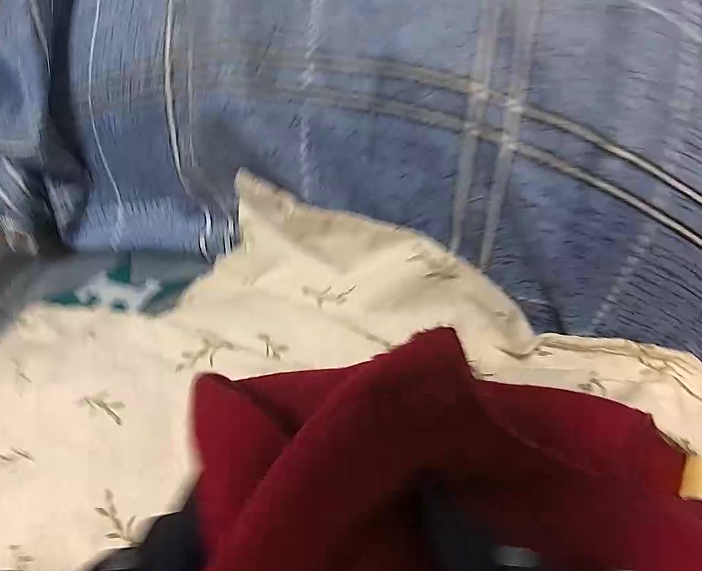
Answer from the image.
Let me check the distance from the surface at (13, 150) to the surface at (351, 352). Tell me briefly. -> It's about 0.276 m.
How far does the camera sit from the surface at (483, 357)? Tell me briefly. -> 0.171 m or so.
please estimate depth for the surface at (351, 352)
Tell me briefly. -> Roughly 0.164 m from the viewpoint.
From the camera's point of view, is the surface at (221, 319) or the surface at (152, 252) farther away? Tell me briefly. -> The surface at (152, 252) is deeper.
